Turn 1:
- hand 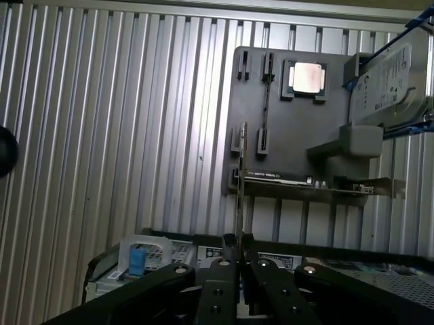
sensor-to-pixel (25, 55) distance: 0.409 meters.
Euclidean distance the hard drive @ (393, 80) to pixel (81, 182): 0.420 meters.
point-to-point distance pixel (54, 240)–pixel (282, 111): 0.378 meters.
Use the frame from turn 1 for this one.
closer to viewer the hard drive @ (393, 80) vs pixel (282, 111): The hard drive @ (393, 80).
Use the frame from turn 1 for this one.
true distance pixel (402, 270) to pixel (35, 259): 0.505 meters.
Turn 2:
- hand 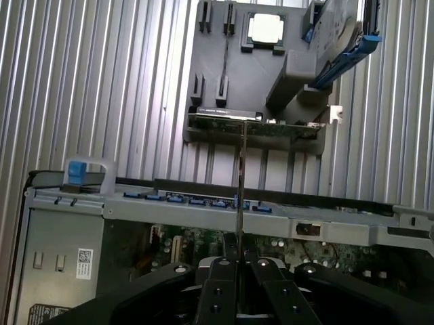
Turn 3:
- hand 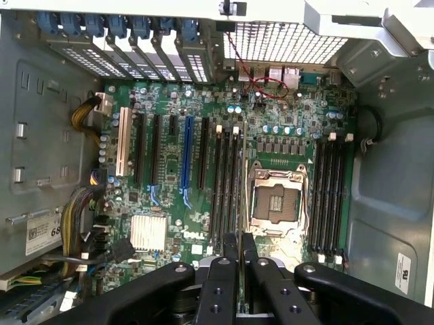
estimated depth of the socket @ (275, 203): 0.333 meters.
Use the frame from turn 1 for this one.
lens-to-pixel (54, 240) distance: 0.384 meters.
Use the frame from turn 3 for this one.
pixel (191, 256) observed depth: 0.342 meters.
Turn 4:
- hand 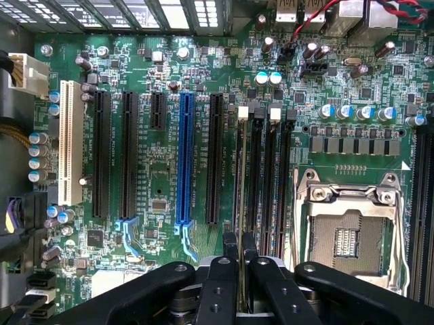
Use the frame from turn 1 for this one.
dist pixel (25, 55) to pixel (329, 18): 0.470 meters.
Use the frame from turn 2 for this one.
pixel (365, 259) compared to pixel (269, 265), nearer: Pixel (269, 265).
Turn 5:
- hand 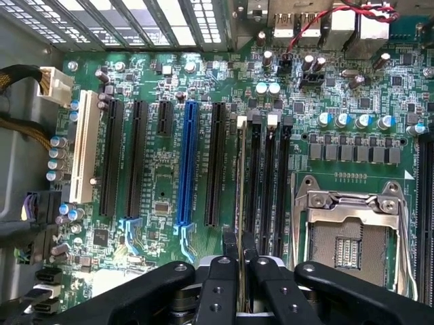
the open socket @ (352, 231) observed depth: 0.181 meters.
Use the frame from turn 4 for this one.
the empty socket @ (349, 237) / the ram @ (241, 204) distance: 0.079 meters.
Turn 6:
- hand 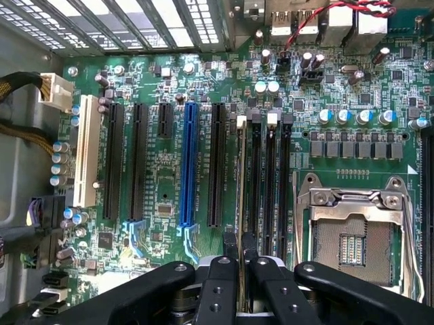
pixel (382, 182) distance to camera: 0.181 meters.
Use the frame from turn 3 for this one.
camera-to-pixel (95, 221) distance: 0.341 meters.
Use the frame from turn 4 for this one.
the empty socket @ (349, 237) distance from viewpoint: 0.186 meters.
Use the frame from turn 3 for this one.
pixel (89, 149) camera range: 0.331 meters.
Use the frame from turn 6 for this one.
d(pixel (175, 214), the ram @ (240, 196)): 0.052 meters.
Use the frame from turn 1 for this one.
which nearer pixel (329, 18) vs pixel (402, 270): Pixel (402, 270).
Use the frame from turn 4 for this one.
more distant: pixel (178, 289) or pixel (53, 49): Pixel (53, 49).
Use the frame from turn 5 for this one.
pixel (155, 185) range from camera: 0.204 meters.
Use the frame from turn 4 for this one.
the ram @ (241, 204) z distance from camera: 0.186 meters.
